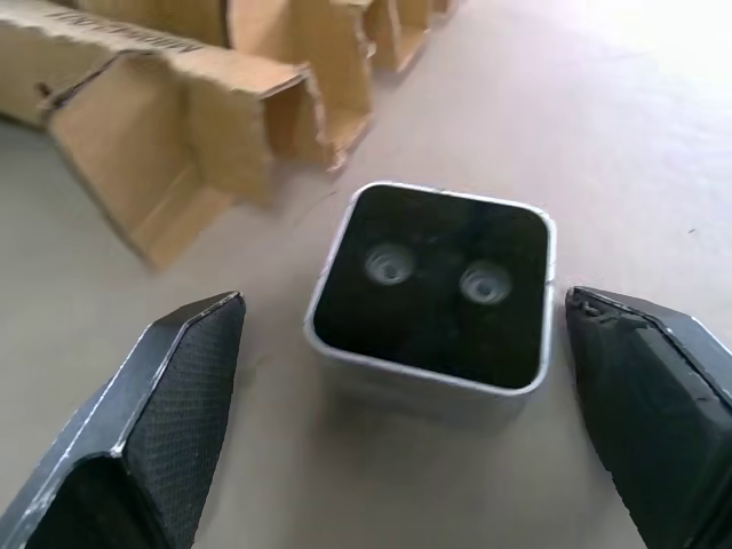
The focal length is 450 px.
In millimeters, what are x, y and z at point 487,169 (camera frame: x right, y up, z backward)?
(36, 29, -128)

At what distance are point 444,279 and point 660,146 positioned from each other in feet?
0.310

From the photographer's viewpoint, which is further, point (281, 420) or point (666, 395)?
point (281, 420)

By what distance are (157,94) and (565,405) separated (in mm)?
107

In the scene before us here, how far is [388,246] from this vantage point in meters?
0.094

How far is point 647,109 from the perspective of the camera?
0.143m

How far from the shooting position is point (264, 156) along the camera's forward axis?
0.101 m

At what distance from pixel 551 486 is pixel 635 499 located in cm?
1.8

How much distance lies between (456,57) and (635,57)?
0.063 meters

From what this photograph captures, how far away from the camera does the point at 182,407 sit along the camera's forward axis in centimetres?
6.7

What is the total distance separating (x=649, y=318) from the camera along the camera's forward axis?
2.87 inches

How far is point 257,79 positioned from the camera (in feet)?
0.308

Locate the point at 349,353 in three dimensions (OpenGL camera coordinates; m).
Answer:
(-0.002, -0.015, -0.081)

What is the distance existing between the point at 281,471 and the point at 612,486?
0.207ft

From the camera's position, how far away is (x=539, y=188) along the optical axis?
0.408ft

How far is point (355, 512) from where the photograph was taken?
3.28 inches

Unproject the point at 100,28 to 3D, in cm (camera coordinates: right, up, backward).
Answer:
(-6.4, 6.0, -10.9)

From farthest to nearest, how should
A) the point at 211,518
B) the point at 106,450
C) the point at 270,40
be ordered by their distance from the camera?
1. the point at 270,40
2. the point at 211,518
3. the point at 106,450

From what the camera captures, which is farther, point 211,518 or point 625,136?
point 625,136

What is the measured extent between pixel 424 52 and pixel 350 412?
0.417 feet

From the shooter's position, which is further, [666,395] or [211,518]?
[211,518]

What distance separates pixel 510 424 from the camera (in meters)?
0.092

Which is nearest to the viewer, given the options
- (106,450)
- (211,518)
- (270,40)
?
(106,450)
